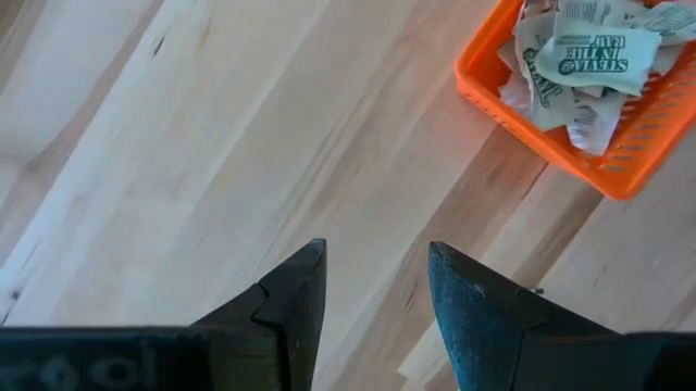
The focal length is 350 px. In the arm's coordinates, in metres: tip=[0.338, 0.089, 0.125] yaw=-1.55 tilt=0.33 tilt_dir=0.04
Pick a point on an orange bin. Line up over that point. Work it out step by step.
Orange bin: pixel (658, 114)
Spot straight below the gripper: (368, 223)
Offset right in the image ≈ 0.155 m
Offset up in the image ≈ 0.063 m
Image right, in the arm's axes = (cos(yaw), sin(yaw)) = (cos(-1.55), sin(-1.55)) = (0.021, -1.000)
Image up, in the arm's axes = (-sin(yaw), cos(yaw)) = (1.000, 0.021)
Move = offset right · image right + offset up · image up = 0.155 · (0.021, -1.000) + 0.063 · (1.000, 0.021) = (0.066, -0.154) m
Target = tip + move = (0.338, 0.089) + (0.066, -0.154) = (0.404, -0.065) m
Length of the move = √(0.066² + (-0.154)²) = 0.168 m
Lined up before the move (within 0.02 m)? 0.168 ≥ 0.02, so no
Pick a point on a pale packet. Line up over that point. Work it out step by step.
Pale packet: pixel (595, 54)
Spot straight below the gripper: (368, 223)
Offset right in the image ≈ 0.118 m
Offset up in the image ≈ 0.094 m
Image right, in the arm's axes = (cos(yaw), sin(yaw)) = (cos(-1.55), sin(-1.55)) = (0.021, -1.000)
Image up, in the arm's axes = (-sin(yaw), cos(yaw)) = (1.000, 0.021)
Move = offset right · image right + offset up · image up = 0.118 · (0.021, -1.000) + 0.094 · (1.000, 0.021) = (0.096, -0.116) m
Target = tip + move = (0.338, 0.089) + (0.096, -0.116) = (0.434, -0.027) m
Length of the move = √(0.096² + (-0.116)²) = 0.151 m
Lined up before the move (within 0.02 m)? 0.151 ≥ 0.02, so no
